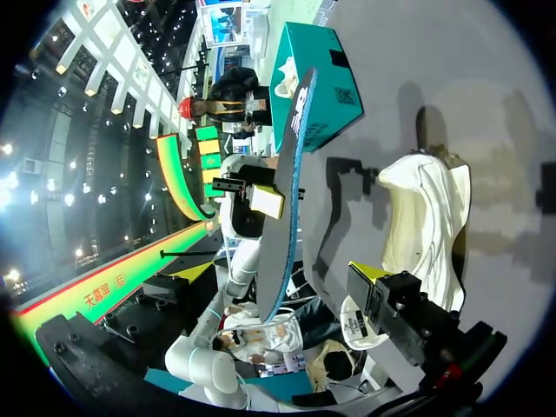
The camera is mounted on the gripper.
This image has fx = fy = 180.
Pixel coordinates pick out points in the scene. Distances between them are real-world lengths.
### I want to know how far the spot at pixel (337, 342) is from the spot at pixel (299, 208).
1.652 meters

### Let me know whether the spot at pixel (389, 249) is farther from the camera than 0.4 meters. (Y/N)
N

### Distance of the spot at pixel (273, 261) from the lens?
0.166 meters

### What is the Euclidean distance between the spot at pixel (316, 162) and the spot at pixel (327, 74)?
0.359 meters

